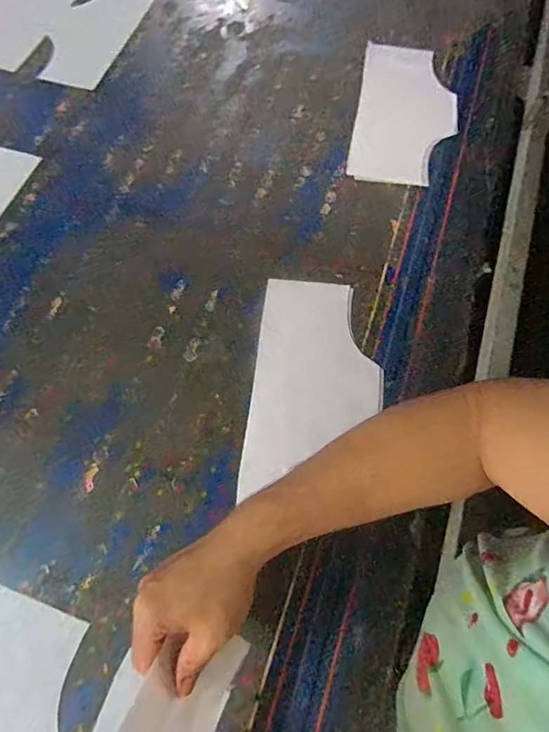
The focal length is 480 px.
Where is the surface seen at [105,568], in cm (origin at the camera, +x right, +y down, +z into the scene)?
(-18.3, 22.0, 52.2)

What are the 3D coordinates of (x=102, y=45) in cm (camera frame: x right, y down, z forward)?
(-32.2, -60.1, 90.2)

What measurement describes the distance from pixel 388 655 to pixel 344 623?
55 mm

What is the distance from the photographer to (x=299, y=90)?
82.1 cm

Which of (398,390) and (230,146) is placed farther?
(230,146)

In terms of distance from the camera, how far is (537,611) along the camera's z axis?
27.6cm

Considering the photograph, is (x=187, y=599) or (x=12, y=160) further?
(x=12, y=160)

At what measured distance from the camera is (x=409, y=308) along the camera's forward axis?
2.111 feet

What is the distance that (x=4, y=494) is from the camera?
1.843ft

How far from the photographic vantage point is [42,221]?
2.363 feet

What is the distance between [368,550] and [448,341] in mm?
288

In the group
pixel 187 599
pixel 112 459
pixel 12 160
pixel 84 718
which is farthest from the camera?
pixel 12 160

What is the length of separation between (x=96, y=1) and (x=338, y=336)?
2.918ft

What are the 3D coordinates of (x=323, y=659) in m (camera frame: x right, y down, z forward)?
(0.051, 0.302, 0.494)

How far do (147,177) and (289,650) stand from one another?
0.676 m

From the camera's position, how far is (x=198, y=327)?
0.636m

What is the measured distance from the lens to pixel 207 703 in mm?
434

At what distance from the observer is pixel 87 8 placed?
3.129 feet

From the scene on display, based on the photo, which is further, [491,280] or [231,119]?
[231,119]

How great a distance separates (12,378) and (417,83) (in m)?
0.774

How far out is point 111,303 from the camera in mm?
663

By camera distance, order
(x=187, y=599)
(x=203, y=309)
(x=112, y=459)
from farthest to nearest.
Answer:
(x=203, y=309) → (x=112, y=459) → (x=187, y=599)

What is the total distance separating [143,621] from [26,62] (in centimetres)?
98.6
